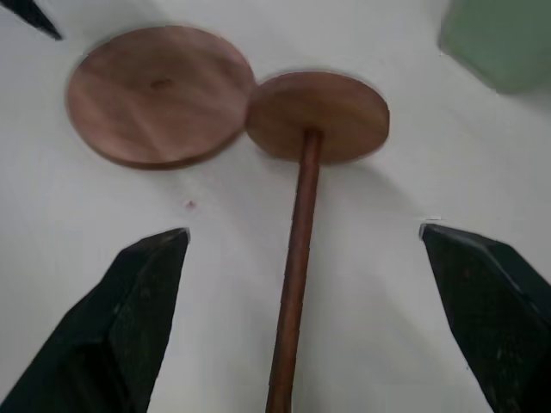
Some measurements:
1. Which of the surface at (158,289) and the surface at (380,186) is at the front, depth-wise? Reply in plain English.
The surface at (158,289), it seems.
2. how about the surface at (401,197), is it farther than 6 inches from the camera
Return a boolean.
true
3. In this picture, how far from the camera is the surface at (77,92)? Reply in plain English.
9.6 inches, roughly.
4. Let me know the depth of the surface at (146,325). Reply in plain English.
Approximately 2.8 inches.
